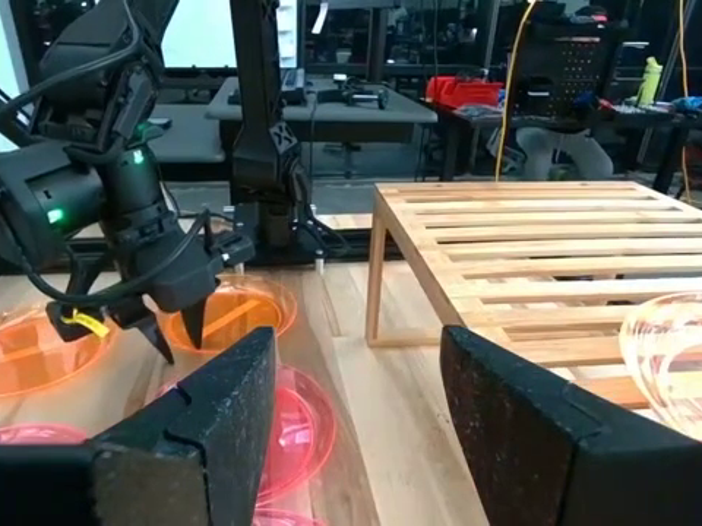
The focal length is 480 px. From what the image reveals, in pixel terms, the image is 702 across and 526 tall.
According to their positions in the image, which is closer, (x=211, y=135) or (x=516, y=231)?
(x=516, y=231)

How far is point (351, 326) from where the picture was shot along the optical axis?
519mm

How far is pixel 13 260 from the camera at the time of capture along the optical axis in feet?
1.004

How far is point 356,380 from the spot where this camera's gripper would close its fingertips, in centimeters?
34.3

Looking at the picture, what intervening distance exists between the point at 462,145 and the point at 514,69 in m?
0.666

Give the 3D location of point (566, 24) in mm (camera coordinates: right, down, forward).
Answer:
(917, -1021, 2086)

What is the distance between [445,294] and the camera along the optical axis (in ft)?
0.847

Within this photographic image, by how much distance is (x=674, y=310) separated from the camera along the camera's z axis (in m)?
0.238

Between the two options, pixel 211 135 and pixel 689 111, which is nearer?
pixel 211 135

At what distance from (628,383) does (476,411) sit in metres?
0.142

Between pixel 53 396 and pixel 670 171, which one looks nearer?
pixel 53 396

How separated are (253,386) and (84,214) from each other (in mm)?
302

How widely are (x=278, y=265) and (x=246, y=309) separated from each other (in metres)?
0.110

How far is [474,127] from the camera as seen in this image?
7.440 ft

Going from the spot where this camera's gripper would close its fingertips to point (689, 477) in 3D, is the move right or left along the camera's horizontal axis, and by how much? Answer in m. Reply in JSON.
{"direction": "right", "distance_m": 0.029}

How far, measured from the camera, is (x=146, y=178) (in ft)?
1.159

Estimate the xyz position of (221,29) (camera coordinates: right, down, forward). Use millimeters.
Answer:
(-752, -1354, 2698)

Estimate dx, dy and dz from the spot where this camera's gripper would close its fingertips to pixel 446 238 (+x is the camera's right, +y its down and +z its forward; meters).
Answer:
(0.062, -0.035, 0.218)

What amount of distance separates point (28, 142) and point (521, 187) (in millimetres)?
401

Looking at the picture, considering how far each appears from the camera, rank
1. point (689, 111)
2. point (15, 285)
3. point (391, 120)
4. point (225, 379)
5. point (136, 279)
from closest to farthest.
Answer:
point (225, 379) → point (136, 279) → point (15, 285) → point (391, 120) → point (689, 111)

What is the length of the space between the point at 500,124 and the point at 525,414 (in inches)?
93.91

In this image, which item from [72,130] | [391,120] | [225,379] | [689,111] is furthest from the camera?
[689,111]

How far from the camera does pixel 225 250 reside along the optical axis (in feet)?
1.382

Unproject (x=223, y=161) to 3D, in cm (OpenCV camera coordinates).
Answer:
(-24.5, -19.5, 89.4)

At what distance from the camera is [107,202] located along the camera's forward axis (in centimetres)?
34.3

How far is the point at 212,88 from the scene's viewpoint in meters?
2.841

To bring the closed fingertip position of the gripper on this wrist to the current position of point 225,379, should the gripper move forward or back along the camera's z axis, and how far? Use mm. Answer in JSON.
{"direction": "back", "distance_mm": 34}
